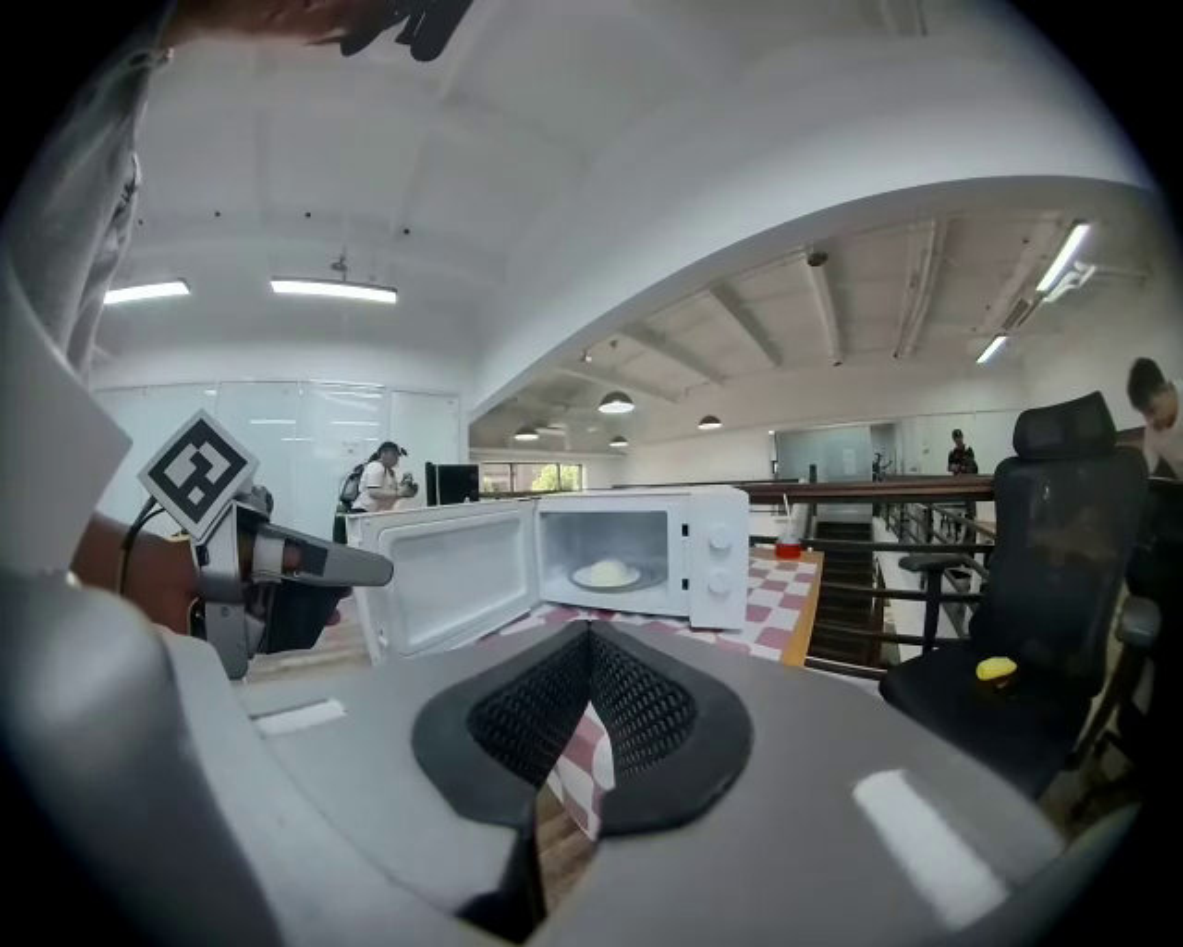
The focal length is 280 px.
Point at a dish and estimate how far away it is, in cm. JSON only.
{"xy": [609, 574], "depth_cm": 62.3}
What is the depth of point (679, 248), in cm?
129.4
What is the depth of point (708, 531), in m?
0.457
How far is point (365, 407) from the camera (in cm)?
282.1
